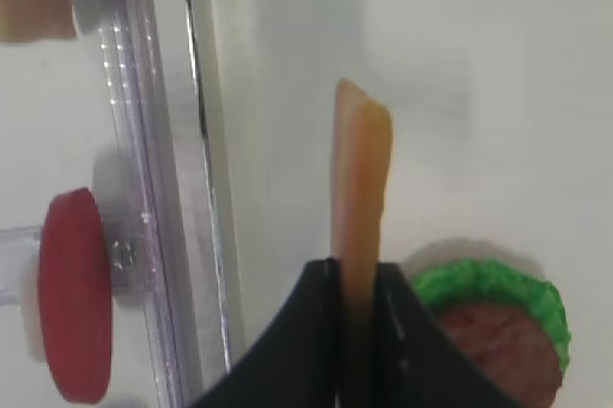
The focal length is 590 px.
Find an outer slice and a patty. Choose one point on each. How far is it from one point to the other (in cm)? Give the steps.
Outer slice: at (73, 279), depth ≈ 19.5 cm
Patty: at (498, 338), depth ≈ 27.9 cm
Gap across the image ≈ 16.8 cm
Depth gap = 27.9 - 19.5 = 8.4 cm
Straight-line distance = √(gap across the image² + depth gap²) = √(16.8² + 8.4²) = 18.8 cm
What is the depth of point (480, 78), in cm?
29.3
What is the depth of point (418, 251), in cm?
30.8
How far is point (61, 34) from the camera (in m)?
0.22
